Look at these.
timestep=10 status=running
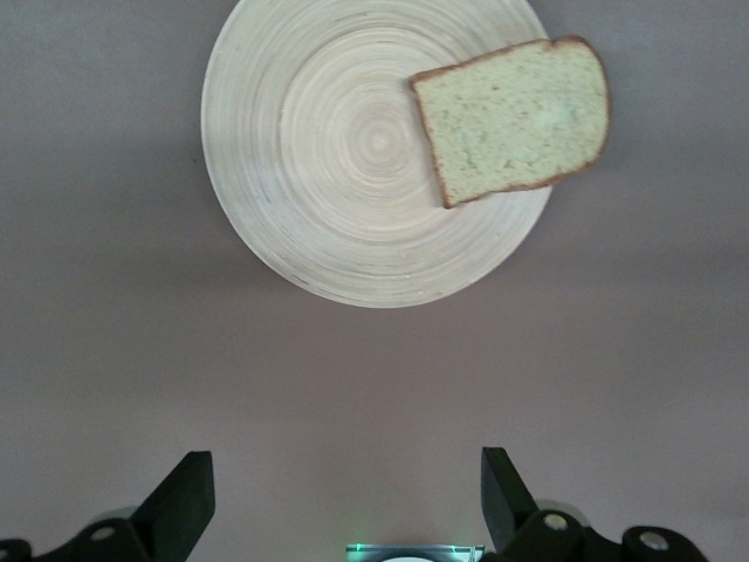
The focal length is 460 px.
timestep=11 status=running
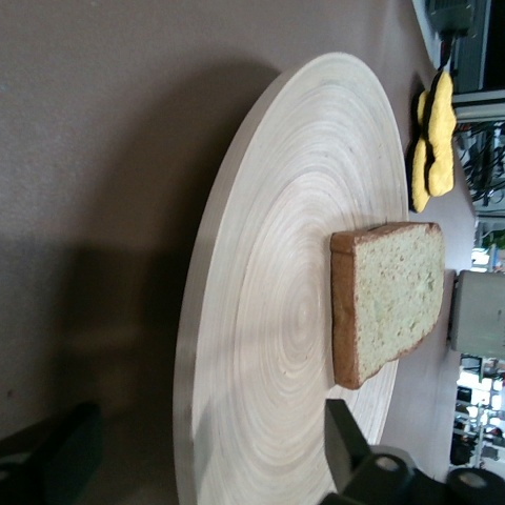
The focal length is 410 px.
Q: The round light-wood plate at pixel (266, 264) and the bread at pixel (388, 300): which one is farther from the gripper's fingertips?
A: bread
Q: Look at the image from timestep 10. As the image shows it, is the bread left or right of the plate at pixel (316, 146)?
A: right
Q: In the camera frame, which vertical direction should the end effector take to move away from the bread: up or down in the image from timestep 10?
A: down
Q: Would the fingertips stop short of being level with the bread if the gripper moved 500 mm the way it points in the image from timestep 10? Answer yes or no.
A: no
